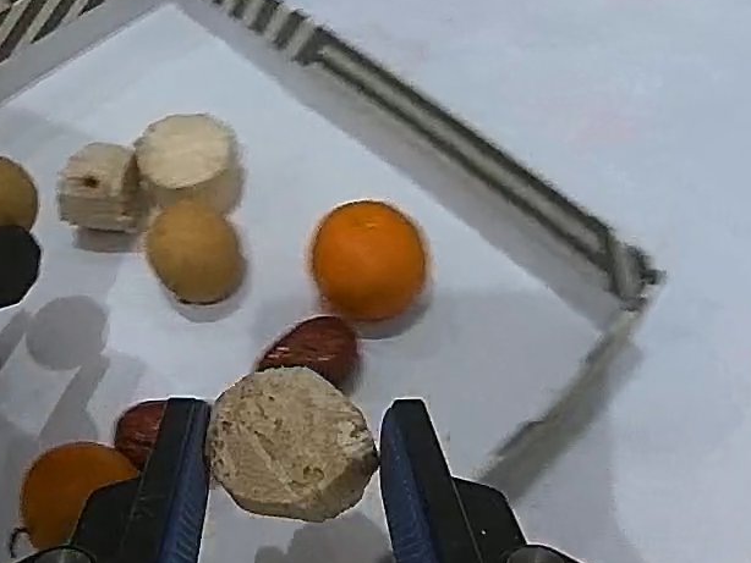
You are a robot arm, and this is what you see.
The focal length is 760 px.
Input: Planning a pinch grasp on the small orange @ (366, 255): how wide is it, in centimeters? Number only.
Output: 3.0
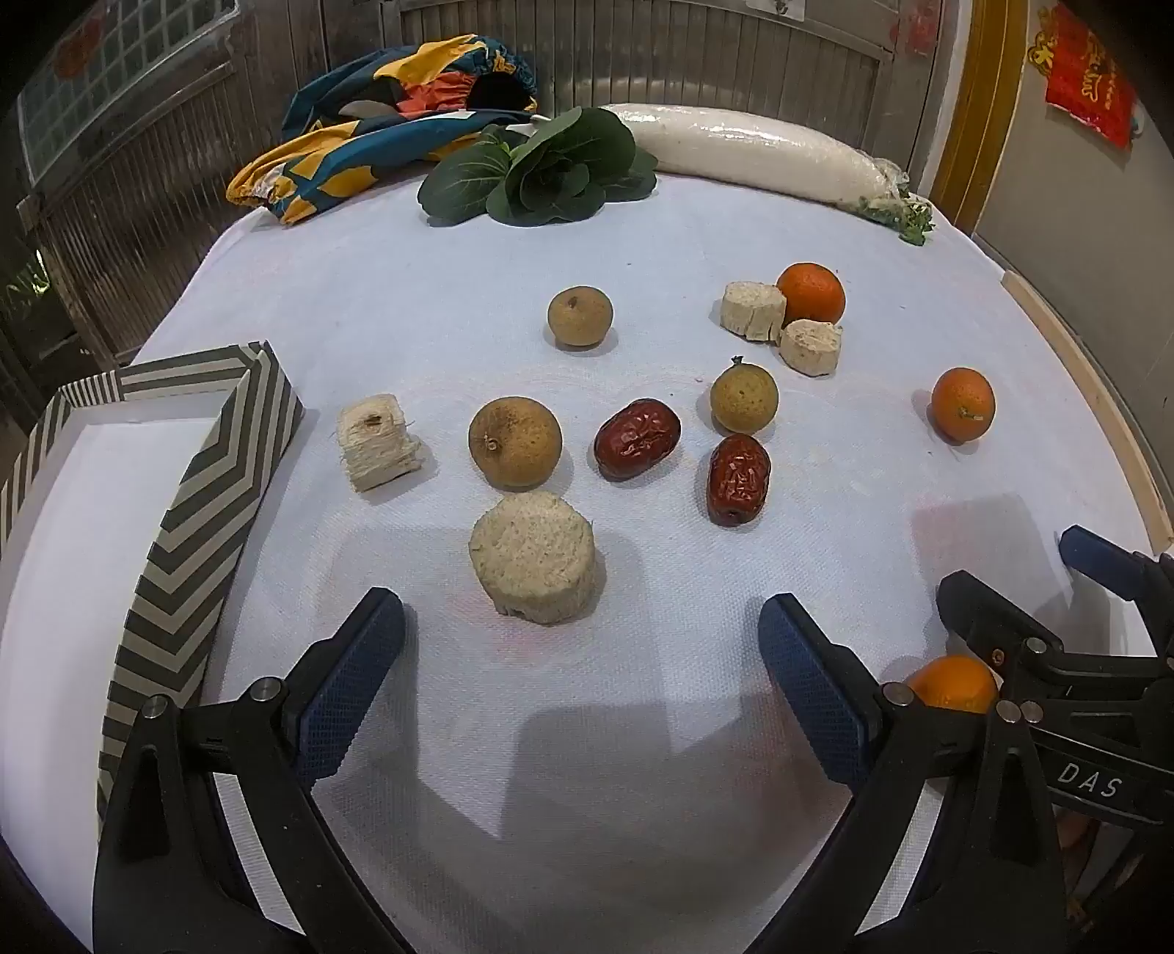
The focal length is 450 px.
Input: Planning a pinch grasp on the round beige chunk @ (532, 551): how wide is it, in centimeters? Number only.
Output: 2.9
